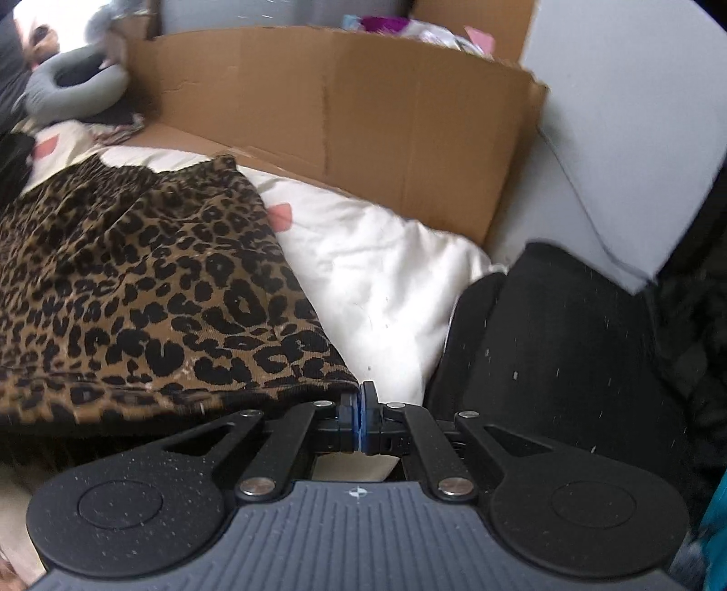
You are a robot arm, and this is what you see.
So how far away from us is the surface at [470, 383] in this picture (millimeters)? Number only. 212
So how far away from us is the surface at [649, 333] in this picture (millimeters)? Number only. 239
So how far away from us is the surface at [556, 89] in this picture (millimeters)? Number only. 224
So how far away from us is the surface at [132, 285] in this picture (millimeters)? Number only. 215
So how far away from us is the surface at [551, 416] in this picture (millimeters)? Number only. 184
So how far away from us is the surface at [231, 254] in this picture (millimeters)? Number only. 251
